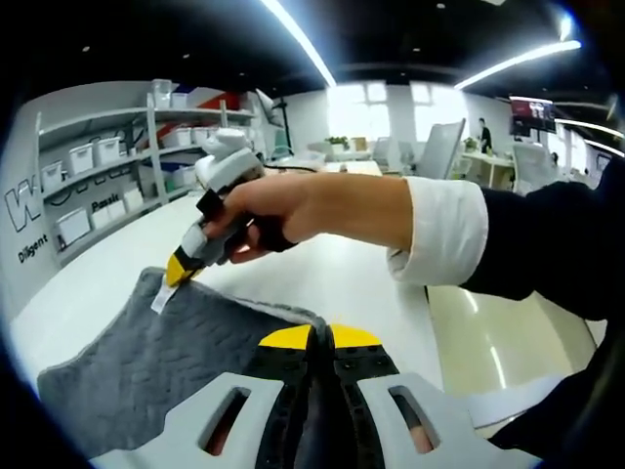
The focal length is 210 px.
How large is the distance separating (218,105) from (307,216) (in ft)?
14.799

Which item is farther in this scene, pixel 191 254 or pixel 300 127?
pixel 300 127

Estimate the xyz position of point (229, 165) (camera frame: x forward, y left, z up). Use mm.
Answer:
(192, 89, 70)

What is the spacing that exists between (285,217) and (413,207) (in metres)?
0.114

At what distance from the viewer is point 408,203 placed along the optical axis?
0.503ft

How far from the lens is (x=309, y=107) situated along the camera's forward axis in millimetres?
4805

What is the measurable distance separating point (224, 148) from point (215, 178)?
3.6cm

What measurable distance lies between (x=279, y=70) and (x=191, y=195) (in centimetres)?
396.6

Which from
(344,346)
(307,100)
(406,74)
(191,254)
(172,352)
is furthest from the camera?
(307,100)

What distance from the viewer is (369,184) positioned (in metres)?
0.165

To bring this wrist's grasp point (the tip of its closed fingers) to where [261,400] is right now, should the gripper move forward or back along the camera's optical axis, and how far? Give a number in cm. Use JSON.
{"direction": "back", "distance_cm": 7.5}

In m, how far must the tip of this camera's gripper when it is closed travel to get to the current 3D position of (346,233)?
0.081

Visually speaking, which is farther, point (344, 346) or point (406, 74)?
point (406, 74)

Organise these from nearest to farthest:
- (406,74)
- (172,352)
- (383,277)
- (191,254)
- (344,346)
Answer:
1. (344,346)
2. (172,352)
3. (191,254)
4. (383,277)
5. (406,74)

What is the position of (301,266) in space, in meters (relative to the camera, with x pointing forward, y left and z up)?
(0.278, 0.020, -0.044)

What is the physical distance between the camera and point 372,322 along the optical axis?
17.3 cm

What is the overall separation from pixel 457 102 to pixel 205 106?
608.3 cm

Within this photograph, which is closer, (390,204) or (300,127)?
(390,204)

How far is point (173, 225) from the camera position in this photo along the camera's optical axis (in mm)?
558

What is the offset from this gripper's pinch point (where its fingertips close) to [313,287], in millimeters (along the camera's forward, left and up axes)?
(108, 0, -11)

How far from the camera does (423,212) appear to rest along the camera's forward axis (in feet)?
0.481

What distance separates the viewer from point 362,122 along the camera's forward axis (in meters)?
4.668

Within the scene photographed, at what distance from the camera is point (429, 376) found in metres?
0.109

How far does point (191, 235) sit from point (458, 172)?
3815mm

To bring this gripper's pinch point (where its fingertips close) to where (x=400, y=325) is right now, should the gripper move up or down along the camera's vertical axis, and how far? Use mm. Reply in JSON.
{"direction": "down", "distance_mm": 33}

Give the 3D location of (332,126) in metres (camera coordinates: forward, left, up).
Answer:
(4.852, -0.419, 2.770)

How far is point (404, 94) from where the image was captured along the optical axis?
13.505 ft
